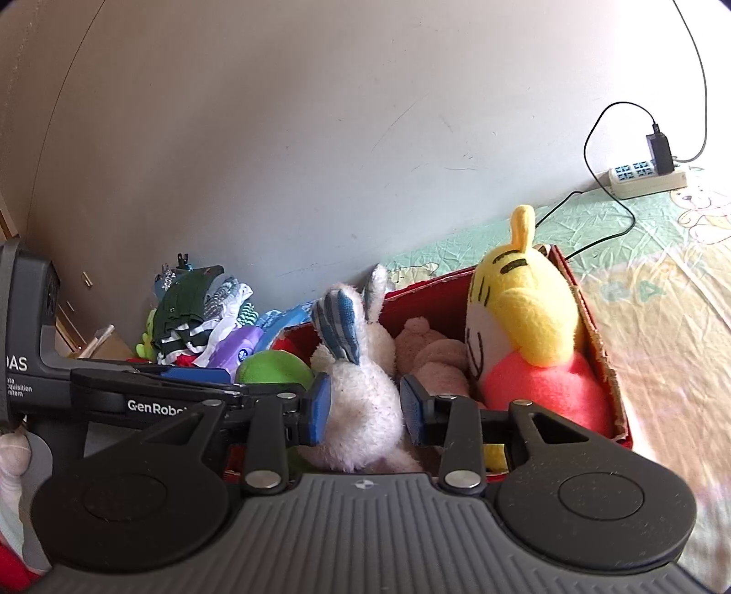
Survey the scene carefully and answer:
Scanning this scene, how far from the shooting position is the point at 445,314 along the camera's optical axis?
0.299 m

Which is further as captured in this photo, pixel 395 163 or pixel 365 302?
pixel 395 163

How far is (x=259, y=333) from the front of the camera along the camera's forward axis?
0.687 m

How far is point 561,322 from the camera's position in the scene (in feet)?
0.496

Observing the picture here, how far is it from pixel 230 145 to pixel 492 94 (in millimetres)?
591

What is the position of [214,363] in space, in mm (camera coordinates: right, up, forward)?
(-303, -131, 619)

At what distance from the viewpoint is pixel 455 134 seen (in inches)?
22.81

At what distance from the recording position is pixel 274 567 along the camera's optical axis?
3.6 centimetres

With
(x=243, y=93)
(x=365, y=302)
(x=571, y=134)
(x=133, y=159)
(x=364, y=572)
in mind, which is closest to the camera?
(x=364, y=572)

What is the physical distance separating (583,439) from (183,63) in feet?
3.145

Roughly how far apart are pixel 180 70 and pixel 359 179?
55.8 centimetres

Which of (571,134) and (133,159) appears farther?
(133,159)

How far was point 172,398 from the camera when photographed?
127 millimetres

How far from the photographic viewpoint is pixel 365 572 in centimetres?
3.6

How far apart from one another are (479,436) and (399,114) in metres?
0.642

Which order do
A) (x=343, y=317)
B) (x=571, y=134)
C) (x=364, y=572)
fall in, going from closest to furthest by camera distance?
(x=364, y=572) < (x=343, y=317) < (x=571, y=134)

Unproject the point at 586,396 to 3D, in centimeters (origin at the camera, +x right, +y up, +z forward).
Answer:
(10.4, -4.7, 13.3)

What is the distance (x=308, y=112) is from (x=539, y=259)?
0.613 meters

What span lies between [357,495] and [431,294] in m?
0.254

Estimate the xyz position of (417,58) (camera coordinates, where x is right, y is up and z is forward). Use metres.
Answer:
(0.091, 0.437, 0.510)

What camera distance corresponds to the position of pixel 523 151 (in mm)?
556

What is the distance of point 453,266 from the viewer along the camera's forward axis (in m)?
0.587

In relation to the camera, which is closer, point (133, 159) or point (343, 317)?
point (343, 317)
